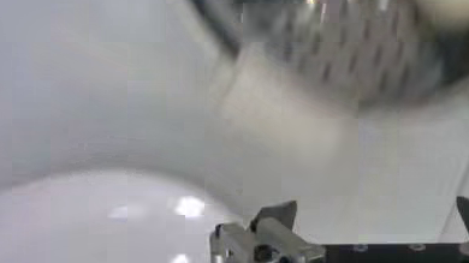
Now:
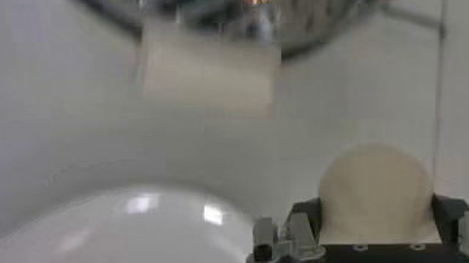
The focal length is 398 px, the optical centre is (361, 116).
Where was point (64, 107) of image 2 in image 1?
[115, 85]
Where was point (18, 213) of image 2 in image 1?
[31, 172]
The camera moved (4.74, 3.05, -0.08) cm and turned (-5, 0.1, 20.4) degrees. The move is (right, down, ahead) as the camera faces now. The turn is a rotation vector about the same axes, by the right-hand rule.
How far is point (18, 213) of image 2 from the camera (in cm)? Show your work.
In image 1: (31, 172)
Lens distortion: too large to triangulate
Depth by eye ~ 35.1 cm
